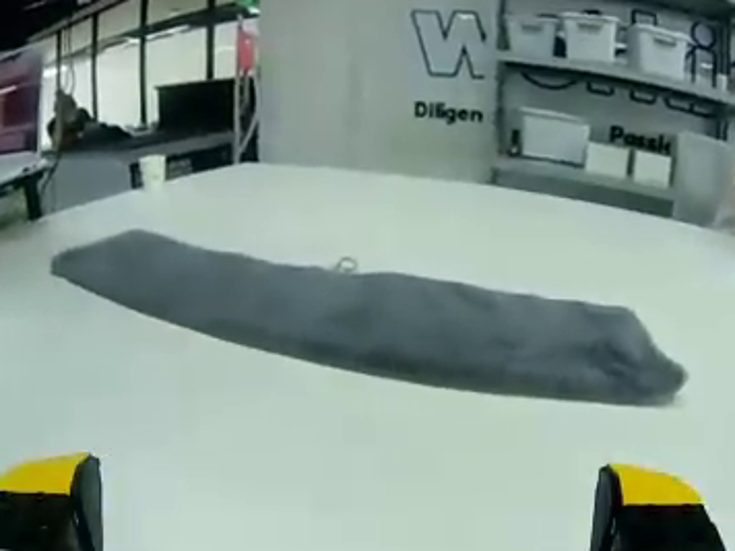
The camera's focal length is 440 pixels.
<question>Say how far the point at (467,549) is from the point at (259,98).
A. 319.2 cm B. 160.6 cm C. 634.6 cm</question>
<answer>A.</answer>
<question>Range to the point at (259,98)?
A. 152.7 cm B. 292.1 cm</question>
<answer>B.</answer>
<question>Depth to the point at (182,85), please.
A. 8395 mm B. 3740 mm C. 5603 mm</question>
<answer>B.</answer>
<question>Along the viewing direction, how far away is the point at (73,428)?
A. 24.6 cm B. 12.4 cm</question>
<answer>A.</answer>
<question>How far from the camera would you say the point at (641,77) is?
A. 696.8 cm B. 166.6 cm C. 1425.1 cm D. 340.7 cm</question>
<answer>B.</answer>
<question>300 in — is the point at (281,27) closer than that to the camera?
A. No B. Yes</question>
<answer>B.</answer>
